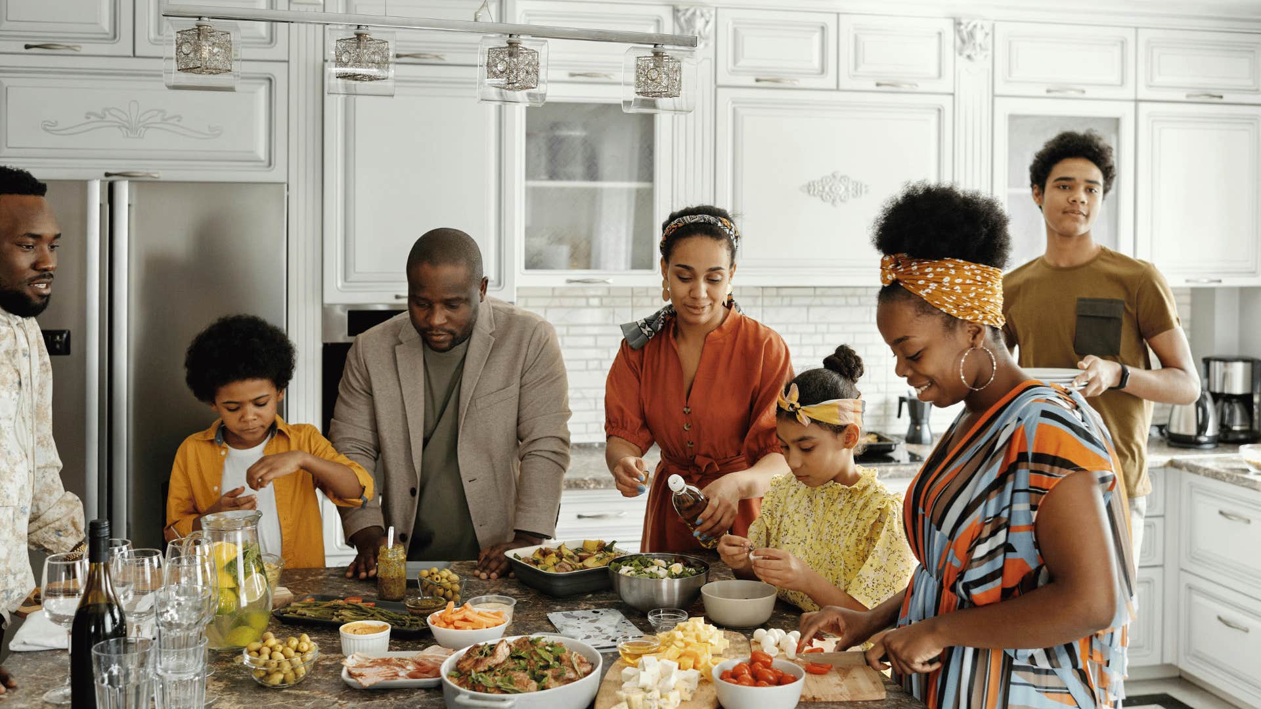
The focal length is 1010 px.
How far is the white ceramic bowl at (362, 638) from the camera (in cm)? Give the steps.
Edge pixels: (339, 637), (389, 637)
True size: about 8.0 cm
Size in pixels = 389 - 339 = 50 px
Depth = focal length * true size / size in pixels = 1010 * 8.0 / 50 = 161.6 cm
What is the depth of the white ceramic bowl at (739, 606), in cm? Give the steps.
Edge pixels: (701, 596), (776, 596)
True size: about 13.2 cm
Size in pixels = 776 - 701 = 75 px
Depth = focal length * true size / size in pixels = 1010 * 13.2 / 75 = 177.8 cm
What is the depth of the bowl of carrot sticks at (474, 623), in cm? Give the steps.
Edge pixels: (427, 622), (505, 630)
True size: about 13.0 cm
Size in pixels = sqrt((505 - 427)^2 + (630 - 622)^2) = 78 px
Depth = focal length * true size / size in pixels = 1010 * 13.0 / 78 = 168.3 cm
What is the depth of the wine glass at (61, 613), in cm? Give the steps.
Edge pixels: (69, 552), (48, 702)
True size: about 23.6 cm
Size in pixels = sqrt((69 - 48)^2 + (702 - 552)^2) = 151 px
Depth = focal length * true size / size in pixels = 1010 * 23.6 / 151 = 157.9 cm
